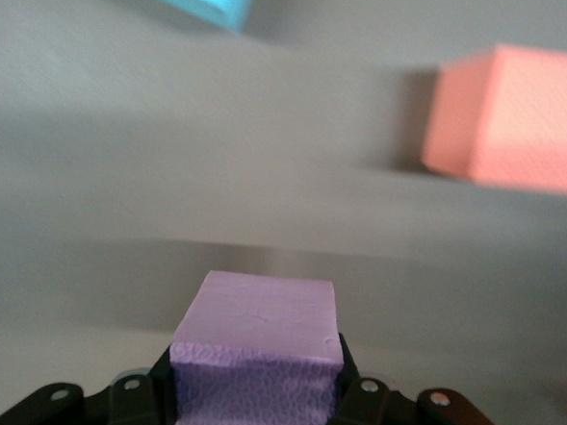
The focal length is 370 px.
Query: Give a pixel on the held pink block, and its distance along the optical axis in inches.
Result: (257, 337), 5.1 in
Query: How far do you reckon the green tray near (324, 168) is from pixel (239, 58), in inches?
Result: There isn't a green tray in this view.
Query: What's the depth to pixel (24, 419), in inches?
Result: Somewhere near 3.7 in.
